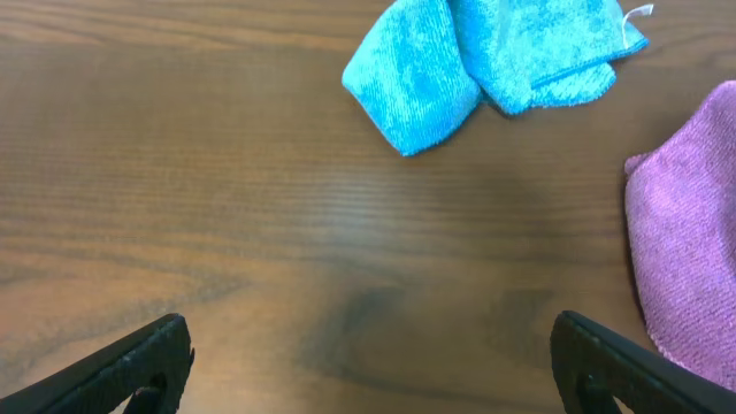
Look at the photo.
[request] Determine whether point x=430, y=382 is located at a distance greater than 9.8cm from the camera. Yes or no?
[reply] yes
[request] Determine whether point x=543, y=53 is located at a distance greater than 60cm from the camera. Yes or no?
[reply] no
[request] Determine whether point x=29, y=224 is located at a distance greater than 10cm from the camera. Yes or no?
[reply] yes
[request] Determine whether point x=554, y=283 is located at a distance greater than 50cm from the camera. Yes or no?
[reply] no
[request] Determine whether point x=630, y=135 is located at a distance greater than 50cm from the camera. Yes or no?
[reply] no
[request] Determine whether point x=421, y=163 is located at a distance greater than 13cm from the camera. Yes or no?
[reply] yes
